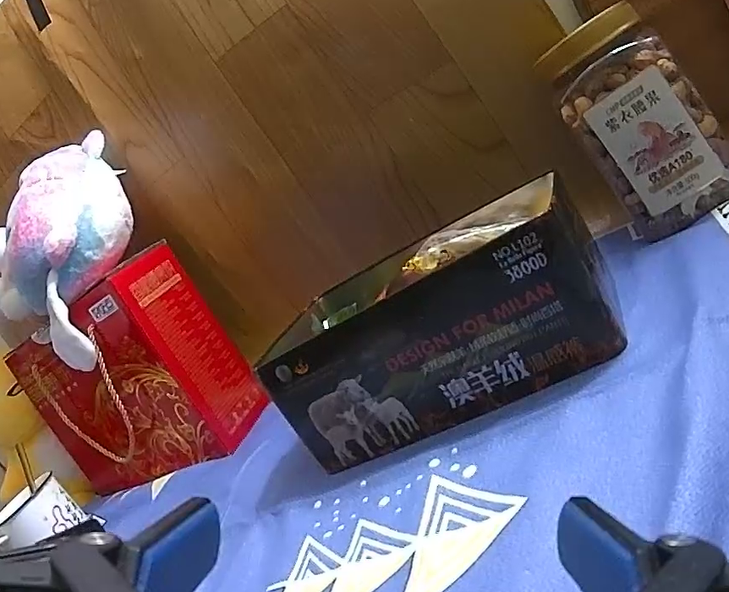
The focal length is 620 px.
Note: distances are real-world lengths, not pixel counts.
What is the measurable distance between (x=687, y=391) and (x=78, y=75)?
598mm

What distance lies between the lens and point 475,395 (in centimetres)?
32.5

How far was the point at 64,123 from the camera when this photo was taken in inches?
23.16

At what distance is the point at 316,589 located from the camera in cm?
27.2

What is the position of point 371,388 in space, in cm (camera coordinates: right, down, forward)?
(0.4, 5.0, 34.1)

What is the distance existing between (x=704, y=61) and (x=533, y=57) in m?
0.137

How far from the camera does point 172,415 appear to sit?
53.5cm

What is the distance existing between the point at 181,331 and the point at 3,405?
243 mm

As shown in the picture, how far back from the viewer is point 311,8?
47.8 centimetres

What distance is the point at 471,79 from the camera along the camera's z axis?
1.565 feet

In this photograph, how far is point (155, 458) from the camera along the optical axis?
0.561 meters

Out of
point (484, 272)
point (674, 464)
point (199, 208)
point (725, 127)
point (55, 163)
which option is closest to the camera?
point (674, 464)

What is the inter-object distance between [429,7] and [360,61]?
0.237 feet

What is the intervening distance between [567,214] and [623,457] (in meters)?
0.141

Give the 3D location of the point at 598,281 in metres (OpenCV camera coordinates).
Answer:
(0.116, -0.009, 0.298)

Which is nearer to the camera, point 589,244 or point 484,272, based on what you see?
point 484,272

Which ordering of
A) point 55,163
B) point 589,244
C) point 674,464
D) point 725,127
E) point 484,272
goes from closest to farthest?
point 674,464 < point 484,272 < point 589,244 < point 725,127 < point 55,163

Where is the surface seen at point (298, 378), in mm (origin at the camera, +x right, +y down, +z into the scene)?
(-38, 46, 352)

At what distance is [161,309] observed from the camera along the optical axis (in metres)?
0.537

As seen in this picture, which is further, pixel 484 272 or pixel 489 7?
pixel 489 7

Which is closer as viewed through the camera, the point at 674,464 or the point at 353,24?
the point at 674,464

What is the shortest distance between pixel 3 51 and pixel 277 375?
0.512 meters

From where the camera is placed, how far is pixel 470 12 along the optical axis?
45.1 centimetres
